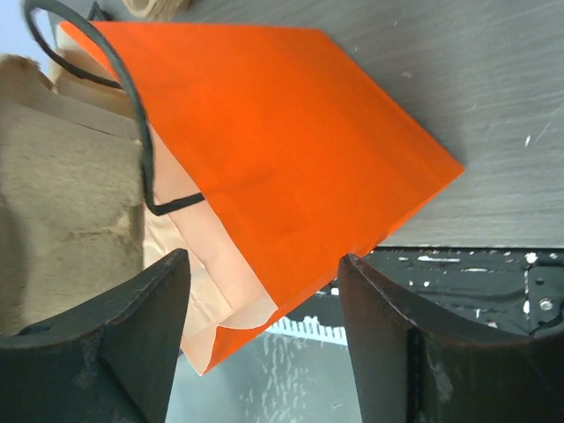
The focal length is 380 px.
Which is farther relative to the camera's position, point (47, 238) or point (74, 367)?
point (47, 238)

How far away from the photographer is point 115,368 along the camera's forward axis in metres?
0.076

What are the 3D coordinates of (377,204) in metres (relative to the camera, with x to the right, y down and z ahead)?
(0.063, -0.004, 0.253)

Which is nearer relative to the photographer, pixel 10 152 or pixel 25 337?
pixel 25 337

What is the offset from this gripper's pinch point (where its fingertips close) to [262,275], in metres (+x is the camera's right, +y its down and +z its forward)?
(-0.002, 0.009, 0.021)

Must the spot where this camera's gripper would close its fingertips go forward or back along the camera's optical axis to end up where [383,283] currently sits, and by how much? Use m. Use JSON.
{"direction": "back", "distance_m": 0.039}

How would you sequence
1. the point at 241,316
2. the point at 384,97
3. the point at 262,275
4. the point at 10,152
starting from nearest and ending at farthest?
the point at 10,152 → the point at 262,275 → the point at 241,316 → the point at 384,97

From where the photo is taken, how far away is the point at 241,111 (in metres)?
0.235

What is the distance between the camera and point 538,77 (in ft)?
1.051

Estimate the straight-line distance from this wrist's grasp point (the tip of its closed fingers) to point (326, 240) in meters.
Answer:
0.065

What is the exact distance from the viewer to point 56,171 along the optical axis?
0.378 ft

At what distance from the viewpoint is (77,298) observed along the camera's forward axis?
0.125 meters

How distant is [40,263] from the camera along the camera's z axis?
0.115 m

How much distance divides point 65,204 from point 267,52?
23.2 cm

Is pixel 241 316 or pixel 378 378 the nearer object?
pixel 378 378

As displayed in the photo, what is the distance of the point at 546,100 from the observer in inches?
12.62

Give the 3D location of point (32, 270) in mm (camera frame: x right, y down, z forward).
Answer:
(-77, 18, 113)

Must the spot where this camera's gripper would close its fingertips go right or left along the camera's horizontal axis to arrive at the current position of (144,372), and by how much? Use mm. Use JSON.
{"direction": "left", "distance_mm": 27}

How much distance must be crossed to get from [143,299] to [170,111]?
129mm

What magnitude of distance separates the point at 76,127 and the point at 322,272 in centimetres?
12.5

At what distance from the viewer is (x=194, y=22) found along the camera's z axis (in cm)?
51.1

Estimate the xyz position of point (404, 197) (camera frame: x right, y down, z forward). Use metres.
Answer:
(0.087, -0.010, 0.275)

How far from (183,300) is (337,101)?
0.232m

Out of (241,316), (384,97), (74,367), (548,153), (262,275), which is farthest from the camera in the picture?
(384,97)

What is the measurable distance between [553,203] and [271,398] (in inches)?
18.32

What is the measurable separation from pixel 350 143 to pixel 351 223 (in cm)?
8.2

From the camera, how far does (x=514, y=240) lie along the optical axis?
1.170ft
